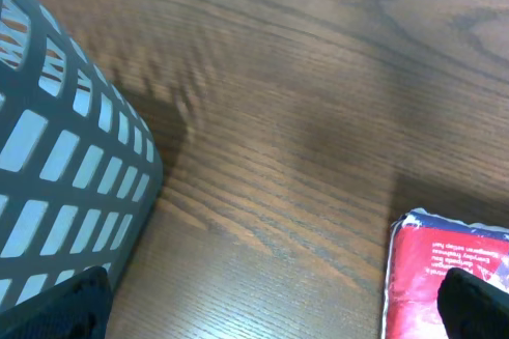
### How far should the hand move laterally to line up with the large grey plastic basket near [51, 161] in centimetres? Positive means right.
-9.9

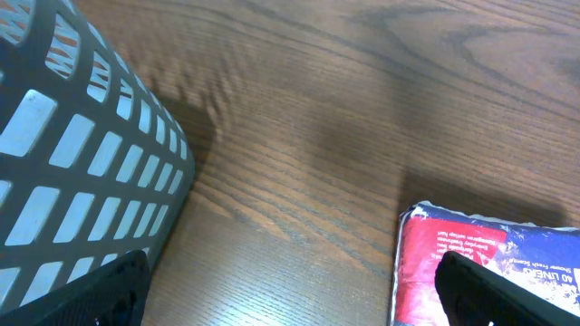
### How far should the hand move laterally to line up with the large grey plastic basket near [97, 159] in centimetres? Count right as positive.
-10.0

